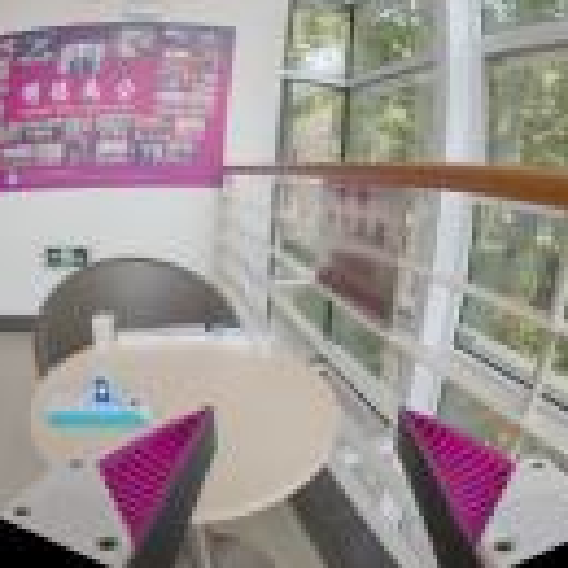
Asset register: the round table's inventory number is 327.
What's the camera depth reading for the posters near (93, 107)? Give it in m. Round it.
Approx. 2.1 meters

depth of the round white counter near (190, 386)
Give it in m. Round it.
Approx. 0.7 meters

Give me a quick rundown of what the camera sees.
A round, light-coloured table with a few small items on it stands beside a railing, with a grey chair behind it. A purple poster covered in photos hangs on the white wall at the left, and tall windows on the right look out on trees. The gripper's two fingers show at the bottom of the frame.

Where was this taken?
Indoors, next to a railing and large windows with trees outside.

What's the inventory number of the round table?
327

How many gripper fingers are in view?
Two

